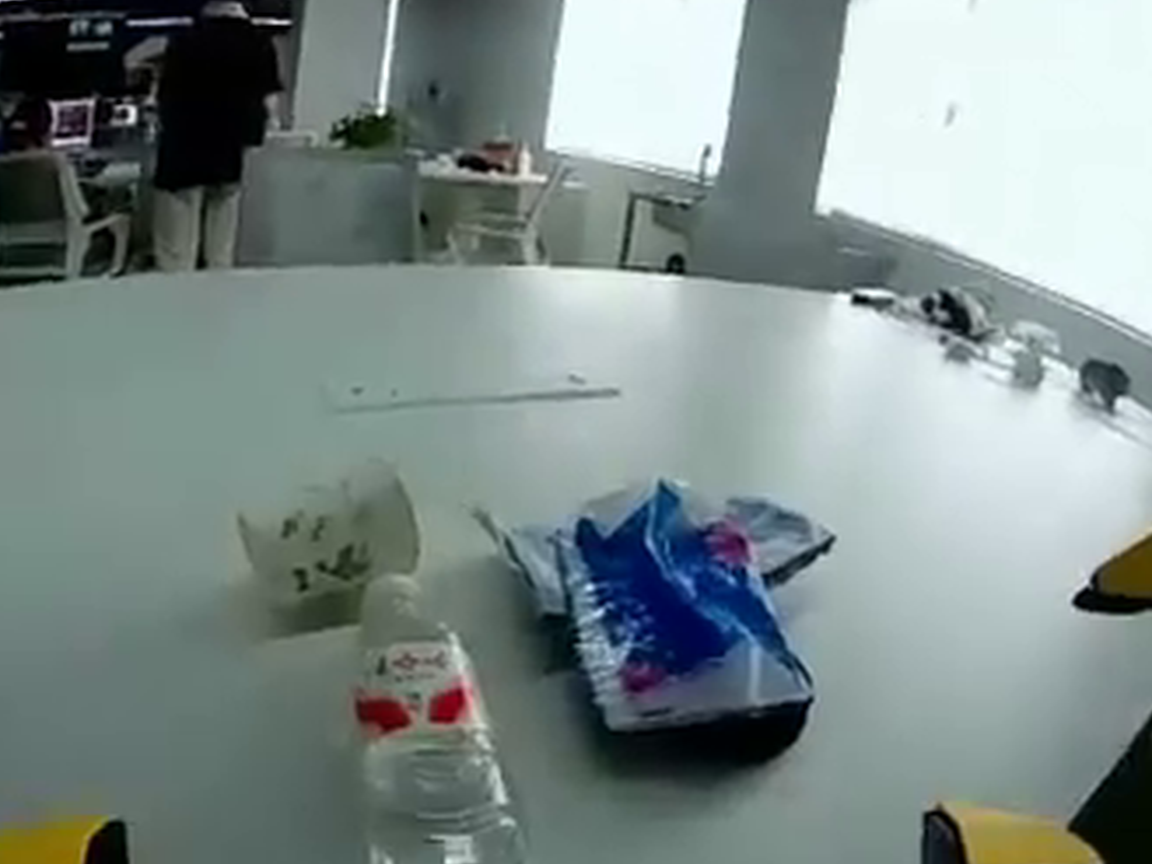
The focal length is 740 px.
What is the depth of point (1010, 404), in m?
1.04
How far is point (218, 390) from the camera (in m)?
0.63
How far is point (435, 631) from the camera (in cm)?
30.3
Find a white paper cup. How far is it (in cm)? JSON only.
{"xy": [341, 533], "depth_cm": 36.6}
